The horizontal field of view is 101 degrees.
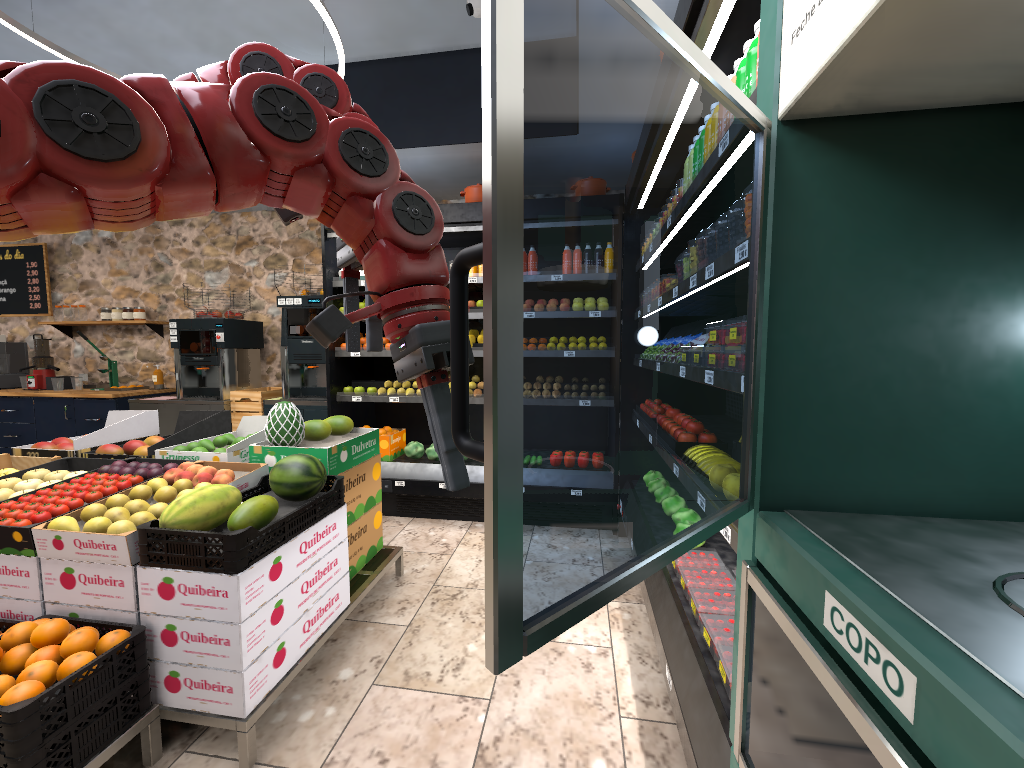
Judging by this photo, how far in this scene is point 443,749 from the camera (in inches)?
52.58

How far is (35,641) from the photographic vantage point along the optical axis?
1.164m

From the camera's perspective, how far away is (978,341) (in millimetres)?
461

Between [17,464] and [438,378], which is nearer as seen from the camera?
[438,378]

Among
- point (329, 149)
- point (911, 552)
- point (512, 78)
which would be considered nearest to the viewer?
point (512, 78)

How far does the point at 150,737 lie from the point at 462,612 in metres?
1.144

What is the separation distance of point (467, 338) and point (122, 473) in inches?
87.77

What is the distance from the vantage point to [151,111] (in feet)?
0.844

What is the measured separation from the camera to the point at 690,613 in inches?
54.53

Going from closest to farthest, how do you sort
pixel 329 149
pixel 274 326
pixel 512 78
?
pixel 512 78 < pixel 329 149 < pixel 274 326

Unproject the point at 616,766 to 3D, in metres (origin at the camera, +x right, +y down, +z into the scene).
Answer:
(0.318, 1.164, 1.281)

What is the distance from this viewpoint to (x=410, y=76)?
2.781 meters

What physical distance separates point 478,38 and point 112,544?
10.256ft

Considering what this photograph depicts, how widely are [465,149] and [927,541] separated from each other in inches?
121.23

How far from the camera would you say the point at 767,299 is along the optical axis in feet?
1.614

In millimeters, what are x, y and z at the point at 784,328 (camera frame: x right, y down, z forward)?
(318, -65, 491)

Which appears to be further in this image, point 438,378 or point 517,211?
point 438,378

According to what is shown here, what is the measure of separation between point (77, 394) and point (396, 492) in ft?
10.455

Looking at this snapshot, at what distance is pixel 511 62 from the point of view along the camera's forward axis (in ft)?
0.735

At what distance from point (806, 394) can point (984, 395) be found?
179 mm

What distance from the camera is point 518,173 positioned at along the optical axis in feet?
0.761

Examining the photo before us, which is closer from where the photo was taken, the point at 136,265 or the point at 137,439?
the point at 137,439

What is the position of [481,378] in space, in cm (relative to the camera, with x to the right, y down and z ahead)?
(-26.5, -4.8, 365.1)
